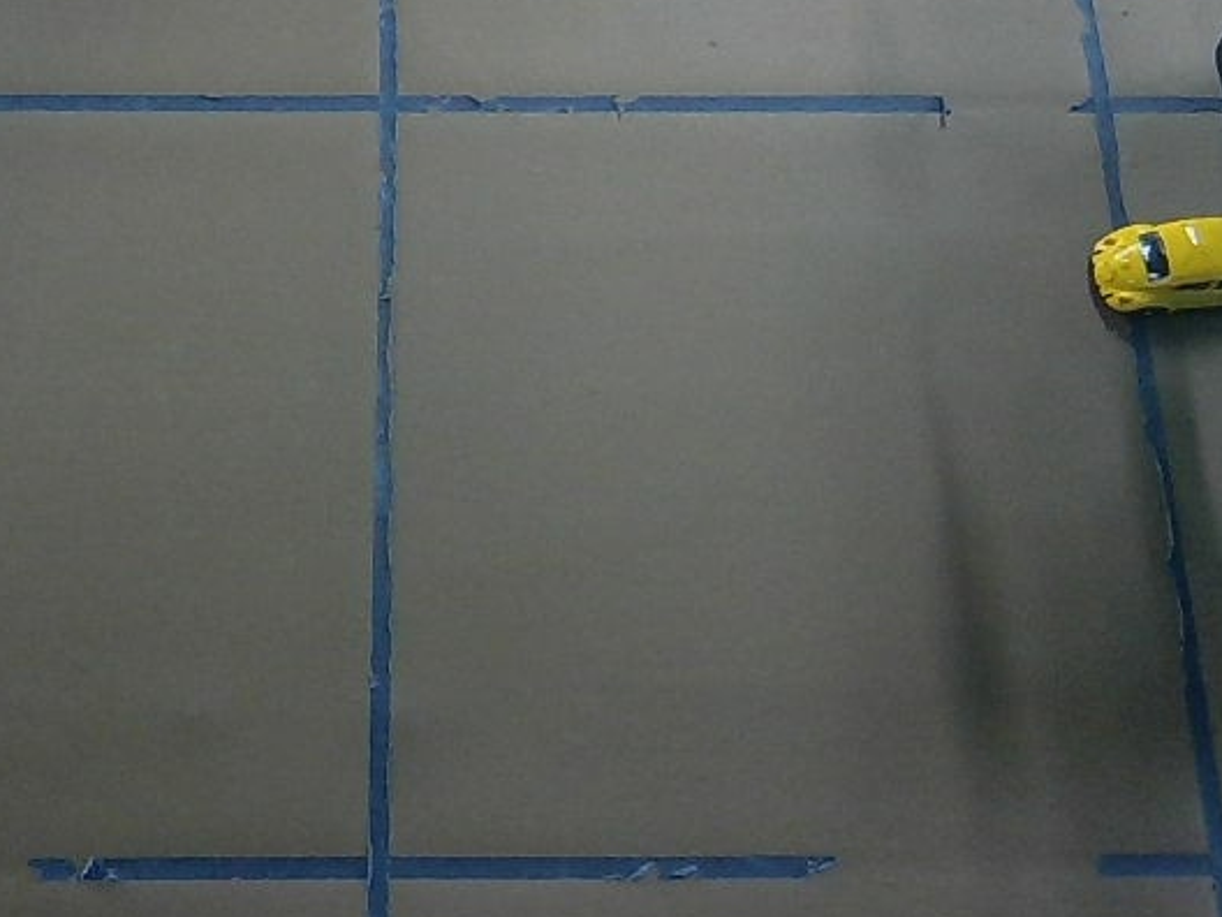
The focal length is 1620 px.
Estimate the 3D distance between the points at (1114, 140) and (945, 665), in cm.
31.2
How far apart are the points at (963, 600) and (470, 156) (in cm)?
34.3
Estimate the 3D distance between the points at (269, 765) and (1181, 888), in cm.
43.1
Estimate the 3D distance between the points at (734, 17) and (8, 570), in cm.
49.7
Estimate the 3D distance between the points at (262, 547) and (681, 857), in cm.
24.9
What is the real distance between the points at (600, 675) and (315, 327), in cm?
23.0
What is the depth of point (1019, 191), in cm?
88.7
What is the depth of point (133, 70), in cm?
90.3
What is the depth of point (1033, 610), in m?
0.799
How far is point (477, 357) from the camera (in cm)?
84.9
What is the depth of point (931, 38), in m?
0.918
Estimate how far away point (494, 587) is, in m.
0.804
